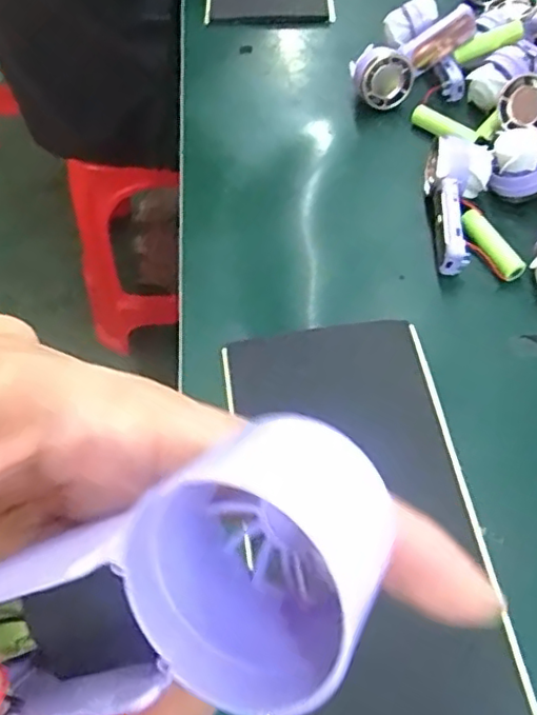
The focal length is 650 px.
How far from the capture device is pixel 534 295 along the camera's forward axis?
380 millimetres

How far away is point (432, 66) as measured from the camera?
469 mm

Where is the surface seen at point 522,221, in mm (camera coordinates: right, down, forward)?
(165, -89, 411)

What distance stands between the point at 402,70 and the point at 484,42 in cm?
6.2

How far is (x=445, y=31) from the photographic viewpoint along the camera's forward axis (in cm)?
46.5

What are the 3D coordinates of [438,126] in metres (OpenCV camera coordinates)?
(0.122, -0.165, 0.448)

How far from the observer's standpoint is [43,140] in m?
0.885

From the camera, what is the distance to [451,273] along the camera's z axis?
1.253 feet

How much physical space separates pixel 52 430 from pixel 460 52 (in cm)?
44.4

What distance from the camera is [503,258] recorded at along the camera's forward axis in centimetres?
37.5

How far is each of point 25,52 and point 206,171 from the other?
0.450 metres

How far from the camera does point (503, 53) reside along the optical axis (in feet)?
1.445

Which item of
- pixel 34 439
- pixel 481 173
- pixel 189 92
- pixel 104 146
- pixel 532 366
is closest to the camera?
pixel 34 439

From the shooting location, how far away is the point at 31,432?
0.140 m

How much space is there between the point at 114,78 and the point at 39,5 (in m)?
0.110

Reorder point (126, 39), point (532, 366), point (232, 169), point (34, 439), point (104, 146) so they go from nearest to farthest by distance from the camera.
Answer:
point (34, 439) < point (532, 366) < point (232, 169) < point (126, 39) < point (104, 146)

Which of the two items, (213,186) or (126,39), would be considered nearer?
(213,186)

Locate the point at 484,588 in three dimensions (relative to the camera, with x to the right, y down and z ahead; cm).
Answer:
(4.4, 4.7, 13.5)

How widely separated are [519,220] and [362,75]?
0.525 ft

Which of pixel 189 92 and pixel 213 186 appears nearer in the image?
pixel 213 186

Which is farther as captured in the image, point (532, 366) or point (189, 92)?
point (189, 92)

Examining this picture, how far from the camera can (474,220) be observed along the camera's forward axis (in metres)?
0.386

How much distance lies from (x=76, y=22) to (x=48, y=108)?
110 millimetres
